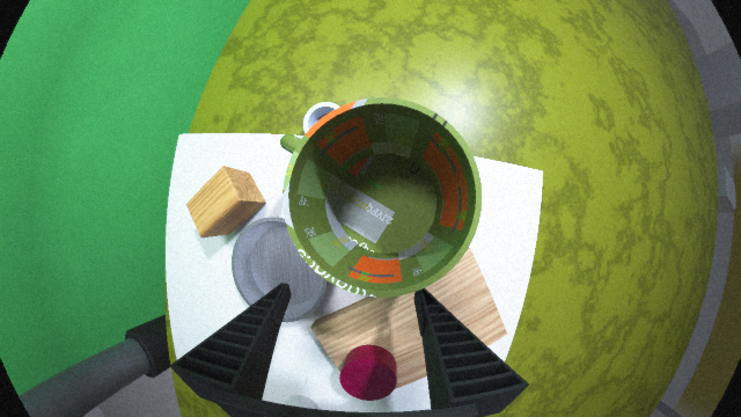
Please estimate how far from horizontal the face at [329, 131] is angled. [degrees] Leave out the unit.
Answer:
90
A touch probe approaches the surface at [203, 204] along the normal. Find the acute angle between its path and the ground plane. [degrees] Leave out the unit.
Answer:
90
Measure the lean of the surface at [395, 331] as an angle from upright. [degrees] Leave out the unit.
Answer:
90
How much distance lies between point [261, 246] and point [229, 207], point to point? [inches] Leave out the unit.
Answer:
2
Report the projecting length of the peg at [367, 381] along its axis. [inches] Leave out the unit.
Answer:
1
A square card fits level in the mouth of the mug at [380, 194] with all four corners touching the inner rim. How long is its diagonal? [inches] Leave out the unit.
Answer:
3
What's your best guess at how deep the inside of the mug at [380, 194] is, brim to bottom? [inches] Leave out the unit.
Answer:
4
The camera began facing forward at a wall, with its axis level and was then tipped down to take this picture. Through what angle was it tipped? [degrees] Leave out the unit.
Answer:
85
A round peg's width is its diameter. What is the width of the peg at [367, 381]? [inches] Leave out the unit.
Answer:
2
